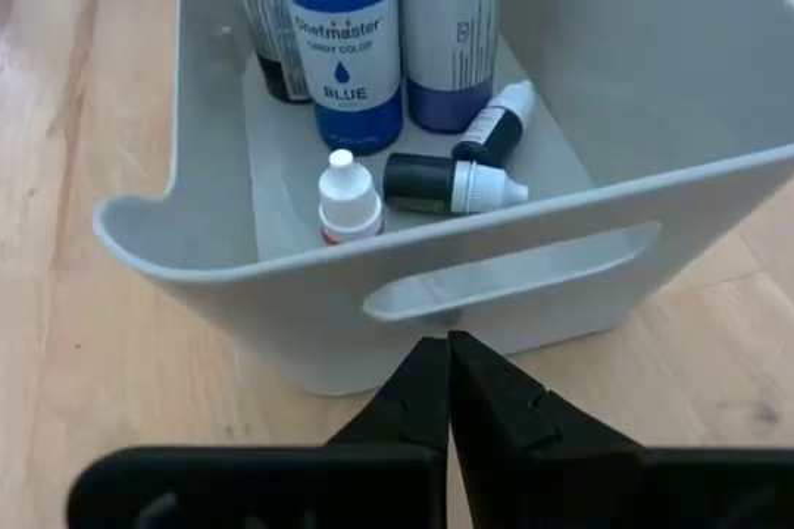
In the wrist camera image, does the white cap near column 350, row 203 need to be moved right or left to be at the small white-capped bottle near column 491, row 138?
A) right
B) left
A
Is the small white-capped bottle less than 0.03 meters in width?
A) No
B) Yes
B
